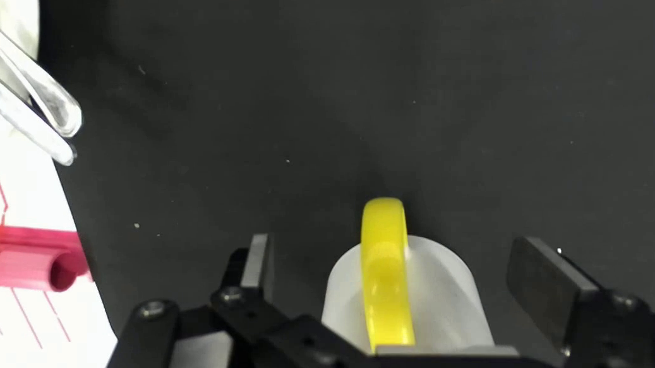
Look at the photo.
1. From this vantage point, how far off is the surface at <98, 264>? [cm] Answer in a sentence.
The camera is separated from the surface at <98, 264> by 26.9 centimeters.
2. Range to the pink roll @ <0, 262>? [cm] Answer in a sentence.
Relative to the camera, the pink roll @ <0, 262> sits at a depth of 25.7 centimeters.
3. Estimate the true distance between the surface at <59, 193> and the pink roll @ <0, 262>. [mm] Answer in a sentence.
The distance from the surface at <59, 193> to the pink roll @ <0, 262> is 60 millimeters.
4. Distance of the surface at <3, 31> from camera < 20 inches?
yep
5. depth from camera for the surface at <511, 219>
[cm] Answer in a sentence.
The surface at <511, 219> is at a depth of 21.7 centimeters.
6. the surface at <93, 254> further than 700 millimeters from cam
nope
